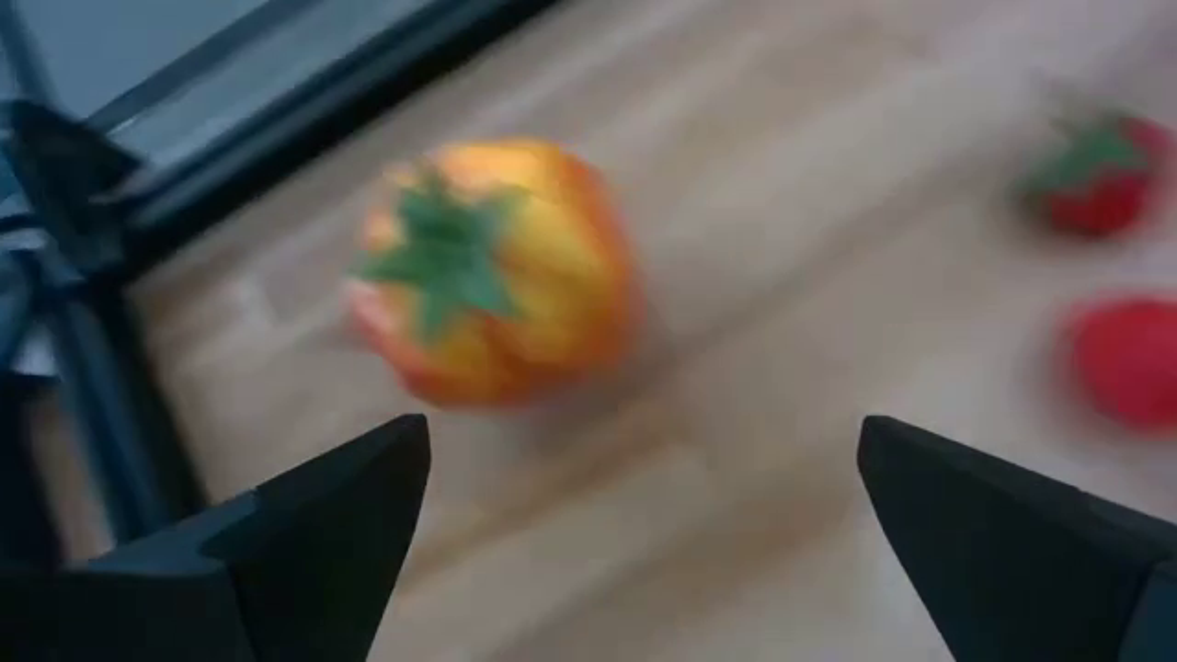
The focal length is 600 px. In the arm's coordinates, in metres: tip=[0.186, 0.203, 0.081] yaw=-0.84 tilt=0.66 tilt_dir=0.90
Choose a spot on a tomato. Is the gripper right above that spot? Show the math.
Tomato: at (491, 273)
Spot straight below the gripper: (659, 473)
Gap right in the picture ≈ -0.036 m
Gap up in the picture ≈ 0.042 m
Picture right, in the arm's axes = (cos(yaw), sin(yaw)) = (cos(-0.84), sin(-0.84)) = (0.667, -0.745)
Picture up, in the arm's axes = (-sin(yaw), cos(yaw)) = (0.745, 0.667)
Move = gap right * picture right + gap up * picture up = -0.036 * (0.667, -0.745) + 0.042 * (0.745, 0.667) = (0.007, 0.055) m
Goal = tip + move = (0.186, 0.203) + (0.007, 0.055) = (0.193, 0.258) m
Distance to move = sqrt(0.007^2 + 0.055^2) = 0.055 m
Lined up (within 0.02 m)? 0.055 >= 0.02, so no
